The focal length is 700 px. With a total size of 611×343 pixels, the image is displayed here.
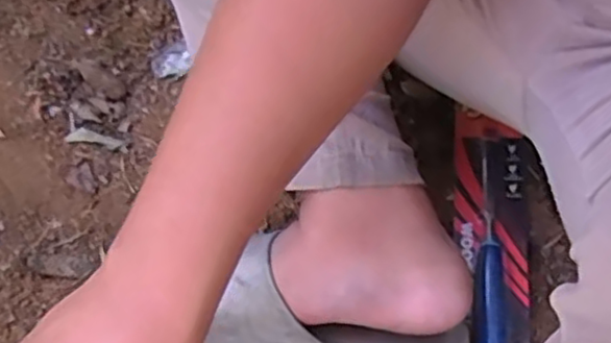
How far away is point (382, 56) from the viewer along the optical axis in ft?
1.159

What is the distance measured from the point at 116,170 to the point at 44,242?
3.85 inches

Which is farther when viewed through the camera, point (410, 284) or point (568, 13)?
point (410, 284)

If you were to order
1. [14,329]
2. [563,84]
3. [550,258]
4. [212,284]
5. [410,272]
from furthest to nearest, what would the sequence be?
[550,258] → [14,329] → [410,272] → [563,84] → [212,284]

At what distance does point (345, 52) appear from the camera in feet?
1.087

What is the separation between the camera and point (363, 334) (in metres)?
0.518

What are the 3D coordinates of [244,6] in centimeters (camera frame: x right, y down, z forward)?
(-2.9, -7.7, 32.8)

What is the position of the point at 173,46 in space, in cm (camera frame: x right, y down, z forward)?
(-13.9, -13.2, 73.8)

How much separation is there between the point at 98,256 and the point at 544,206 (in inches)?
15.77

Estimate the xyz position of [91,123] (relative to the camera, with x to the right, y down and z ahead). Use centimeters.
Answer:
(-21.6, -4.8, 70.1)

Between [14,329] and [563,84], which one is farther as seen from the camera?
[14,329]

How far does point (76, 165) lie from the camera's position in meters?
0.668

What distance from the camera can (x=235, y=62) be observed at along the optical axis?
1.046 ft

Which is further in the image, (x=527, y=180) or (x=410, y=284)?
(x=527, y=180)

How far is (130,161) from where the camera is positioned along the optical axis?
2.232 feet

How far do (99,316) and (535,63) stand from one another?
0.282 meters

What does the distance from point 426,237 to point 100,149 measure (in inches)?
13.89

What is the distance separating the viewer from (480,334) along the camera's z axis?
0.565 meters

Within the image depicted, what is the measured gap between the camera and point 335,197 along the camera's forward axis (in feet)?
1.604

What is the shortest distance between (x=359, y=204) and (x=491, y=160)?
0.671 feet

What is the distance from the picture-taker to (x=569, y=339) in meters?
0.165

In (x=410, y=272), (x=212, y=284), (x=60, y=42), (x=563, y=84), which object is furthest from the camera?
(x=60, y=42)

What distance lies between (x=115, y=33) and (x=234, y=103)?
0.478m
